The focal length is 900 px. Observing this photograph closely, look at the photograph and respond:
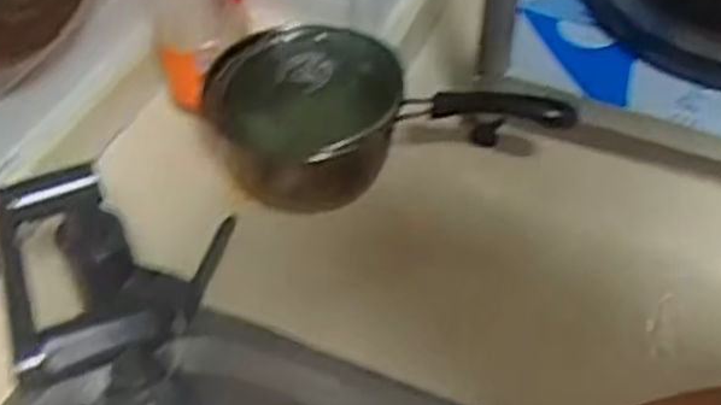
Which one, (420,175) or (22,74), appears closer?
(22,74)

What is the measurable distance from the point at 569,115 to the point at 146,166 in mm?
393

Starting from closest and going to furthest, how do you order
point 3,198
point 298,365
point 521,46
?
point 3,198, point 298,365, point 521,46

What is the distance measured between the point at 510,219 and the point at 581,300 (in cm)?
15.5

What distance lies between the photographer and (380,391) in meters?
0.655

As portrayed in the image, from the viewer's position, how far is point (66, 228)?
590 mm

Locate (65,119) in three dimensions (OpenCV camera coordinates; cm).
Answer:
(-25.5, -7.1, 78.7)

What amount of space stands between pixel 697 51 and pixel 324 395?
39.4 cm

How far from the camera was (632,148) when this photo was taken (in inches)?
31.76

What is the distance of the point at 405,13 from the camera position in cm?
114.1

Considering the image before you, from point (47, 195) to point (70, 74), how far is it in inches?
9.31

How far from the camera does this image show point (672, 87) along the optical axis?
750 millimetres

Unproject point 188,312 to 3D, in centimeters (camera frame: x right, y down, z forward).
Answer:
(-12.7, 8.2, 66.8)

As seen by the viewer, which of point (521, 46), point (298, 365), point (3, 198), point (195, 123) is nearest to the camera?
point (3, 198)

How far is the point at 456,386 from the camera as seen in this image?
651 millimetres

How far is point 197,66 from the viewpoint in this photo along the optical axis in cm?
80.7

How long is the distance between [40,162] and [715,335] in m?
0.587

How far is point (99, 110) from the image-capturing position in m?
0.796

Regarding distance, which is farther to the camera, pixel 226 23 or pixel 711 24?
pixel 226 23

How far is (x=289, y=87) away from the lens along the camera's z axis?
0.737 metres

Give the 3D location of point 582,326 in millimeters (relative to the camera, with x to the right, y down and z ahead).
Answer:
(164, 91, 653)

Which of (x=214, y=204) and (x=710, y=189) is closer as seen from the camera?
(x=710, y=189)

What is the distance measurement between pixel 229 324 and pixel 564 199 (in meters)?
0.319
